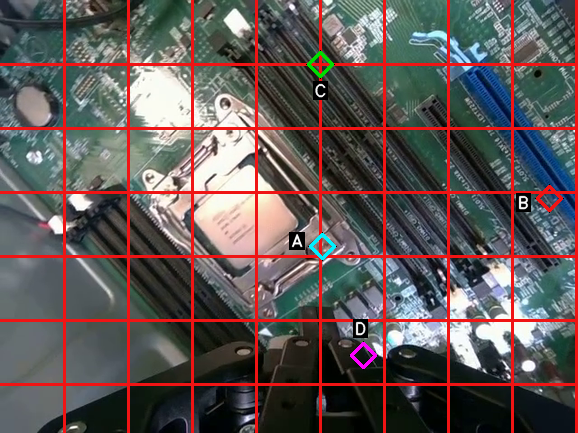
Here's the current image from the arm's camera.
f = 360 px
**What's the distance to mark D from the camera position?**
10.4 centimeters

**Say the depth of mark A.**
17.3 centimeters

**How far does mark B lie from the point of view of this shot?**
15.3 centimeters

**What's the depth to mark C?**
15.3 centimeters

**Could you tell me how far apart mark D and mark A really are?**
7.4 centimeters

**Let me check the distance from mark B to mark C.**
11.6 centimeters

